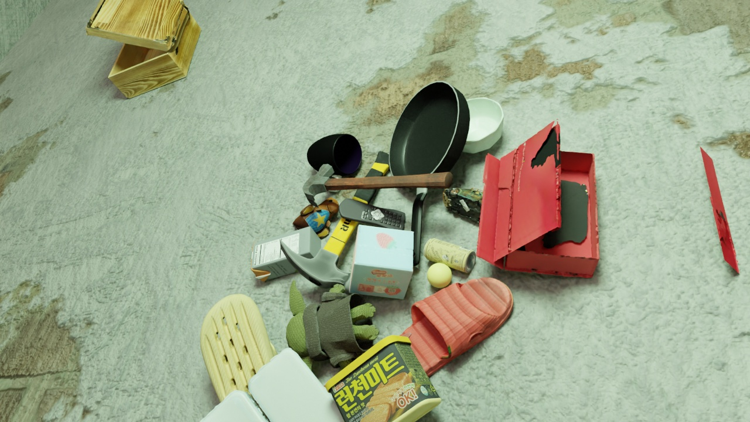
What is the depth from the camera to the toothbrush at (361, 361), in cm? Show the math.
Opposite edges: (325, 384), (407, 337)
Actual size across the view ≈ 14.4 cm
Size in the image = √((407 − 325)² + (384 − 337)²) = 95 px
Focal length ≈ 540 px
Depth = focal length × actual size / size in the image = 540 × 14.4 / 95 = 81.9 cm
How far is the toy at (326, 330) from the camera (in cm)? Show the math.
Opposite edges: (286, 329), (378, 329)
Actual size across the view ≈ 14.7 cm
Size in the image = 378 − 286 = 92 px
Depth = focal length × actual size / size in the image = 540 × 14.7 / 92 = 86.3 cm
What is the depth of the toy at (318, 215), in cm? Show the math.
Opposite edges: (335, 199), (318, 236)
Actual size across the view ≈ 8.2 cm
Size in the image = √((335 − 318)² + (236 − 199)²) = 41 px
Depth = focal length × actual size / size in the image = 540 × 8.2 / 41 = 108.0 cm
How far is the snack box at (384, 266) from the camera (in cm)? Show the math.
Opposite edges: (386, 228), (377, 296)
Actual size across the view ≈ 11.3 cm
Size in the image = √((386 − 377)² + (296 − 228)²) = 69 px
Depth = focal length × actual size / size in the image = 540 × 11.3 / 69 = 88.4 cm
